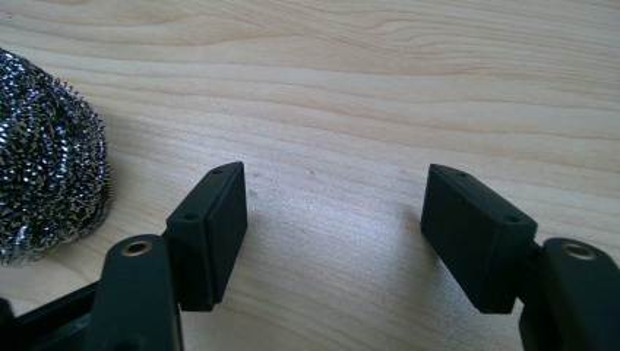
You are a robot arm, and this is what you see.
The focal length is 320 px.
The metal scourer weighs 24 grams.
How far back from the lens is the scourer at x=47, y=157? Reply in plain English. It's roughly 8.3 cm from the lens.
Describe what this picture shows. Two black gripper fingers are held open over a light wood-grain surface, with a shiny metal scourer partly in view at the left edge.
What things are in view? A metal scourer, gripper fingers, a wood-grain surface
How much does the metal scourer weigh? The metal scourer weighs 24 grams.
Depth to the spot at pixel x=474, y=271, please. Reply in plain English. 7.2 cm, roughly.
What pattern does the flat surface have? It has a pale wood-grain pattern with wavy lines.
